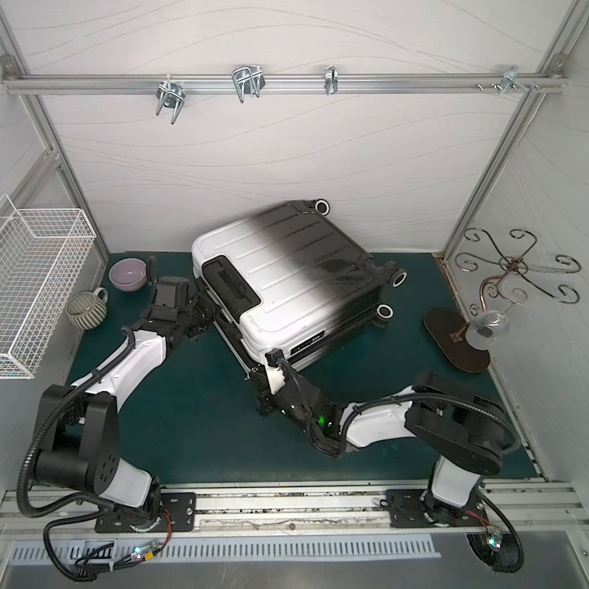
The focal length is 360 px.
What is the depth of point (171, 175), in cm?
104.1
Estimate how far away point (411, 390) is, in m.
0.539
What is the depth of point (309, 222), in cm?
100.9
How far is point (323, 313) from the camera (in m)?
0.813
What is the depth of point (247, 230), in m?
0.977
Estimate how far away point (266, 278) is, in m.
0.865
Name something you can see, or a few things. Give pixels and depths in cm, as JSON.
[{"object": "purple ceramic bowl", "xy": [126, 274], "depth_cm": 113.3}, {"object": "metal scroll glass stand", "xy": [444, 334], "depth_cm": 102.1}]
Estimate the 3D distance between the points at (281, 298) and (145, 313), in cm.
29.7
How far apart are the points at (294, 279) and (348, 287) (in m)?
0.129
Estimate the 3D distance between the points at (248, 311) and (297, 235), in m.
0.284
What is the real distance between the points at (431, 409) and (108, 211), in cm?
103.9
